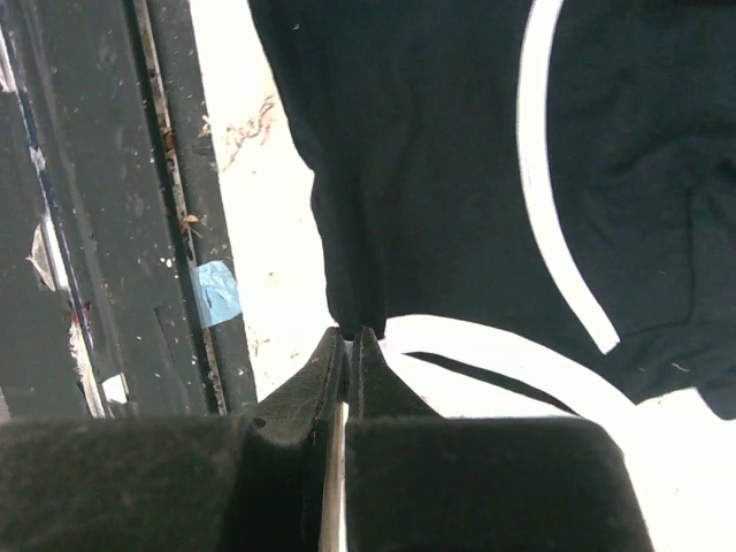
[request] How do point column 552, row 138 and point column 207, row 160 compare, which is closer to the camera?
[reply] point column 552, row 138
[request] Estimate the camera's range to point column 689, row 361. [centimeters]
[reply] about 18.5 cm
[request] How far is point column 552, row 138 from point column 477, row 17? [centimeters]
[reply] about 5.5 cm
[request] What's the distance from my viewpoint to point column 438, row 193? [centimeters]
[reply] about 19.2 cm
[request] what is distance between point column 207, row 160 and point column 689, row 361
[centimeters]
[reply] about 23.6 cm
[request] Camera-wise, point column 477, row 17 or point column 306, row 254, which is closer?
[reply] point column 477, row 17
